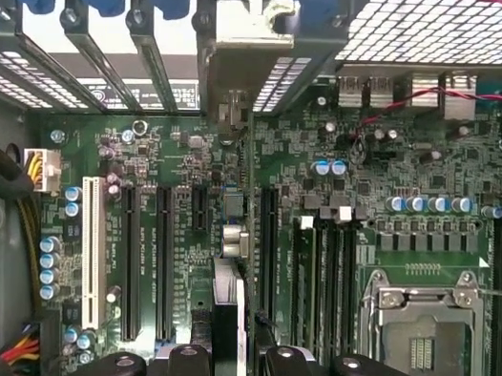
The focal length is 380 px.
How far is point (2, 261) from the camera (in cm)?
19.5
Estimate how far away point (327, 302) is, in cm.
22.4
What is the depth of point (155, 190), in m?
0.224
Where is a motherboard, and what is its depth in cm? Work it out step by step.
Pixel: (354, 229)
Endpoints: (42, 255), (494, 255)
Size in pixels = 494 - 42 = 452 px
True size ≈ 27.1 cm
Distance from the camera = focal length × true size / size in pixels = 380 × 27.1 / 452 = 22.8 cm
